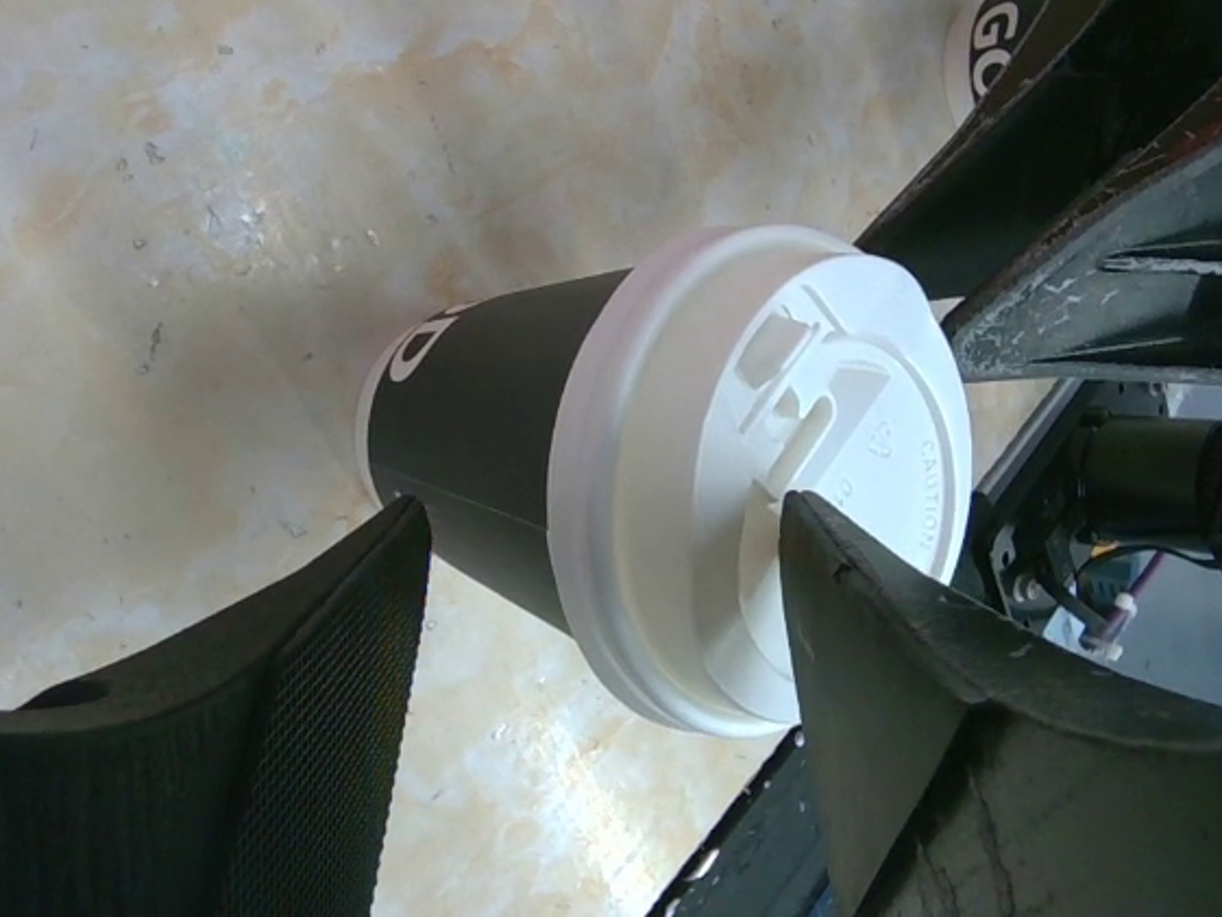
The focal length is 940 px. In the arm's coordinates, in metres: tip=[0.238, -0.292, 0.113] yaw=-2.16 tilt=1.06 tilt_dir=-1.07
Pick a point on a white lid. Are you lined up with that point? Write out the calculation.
White lid: pixel (763, 377)
Where the gripper would land if lowered straight down: (603, 516)
Error right in the picture: about 0.013 m
Error up in the picture: about 0.022 m
Picture right, in the arm's axes = (cos(yaw), sin(yaw)) = (cos(-2.16), sin(-2.16)) = (-0.556, -0.831)
Picture up, in the arm's axes = (-sin(yaw), cos(yaw)) = (0.831, -0.556)
Move = error right * picture right + error up * picture up = 0.013 * (-0.556, -0.831) + 0.022 * (0.831, -0.556) = (0.011, -0.023) m
Target = tip + move = (0.238, -0.292) + (0.011, -0.023) = (0.249, -0.315) m
Length of the move = sqrt(0.011^2 + (-0.023)^2) = 0.025 m
Lined up (within 0.02 m)? 0.025 >= 0.02, so no
